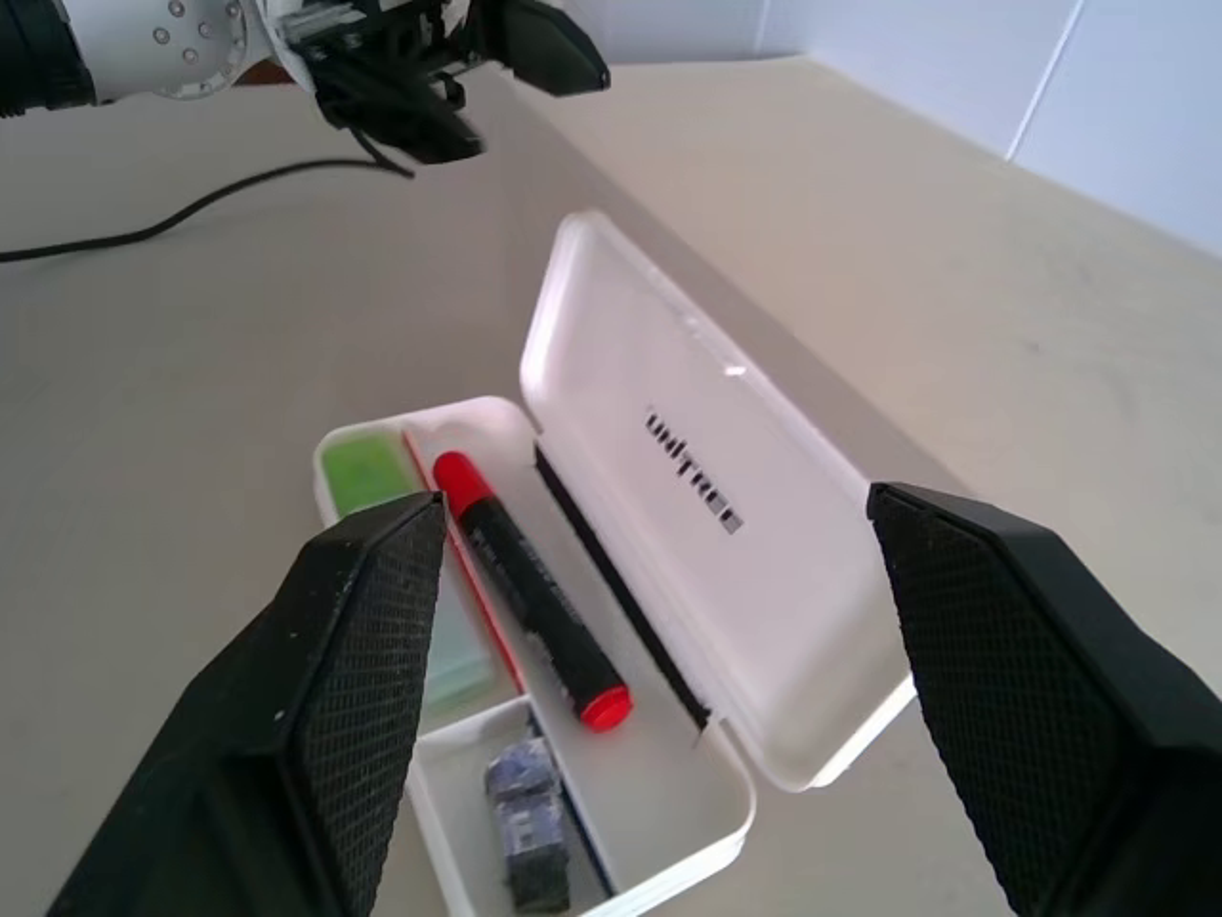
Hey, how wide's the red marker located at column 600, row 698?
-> 0.7 inches
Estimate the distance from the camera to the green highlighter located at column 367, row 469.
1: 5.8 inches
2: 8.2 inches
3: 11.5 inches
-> 3: 11.5 inches
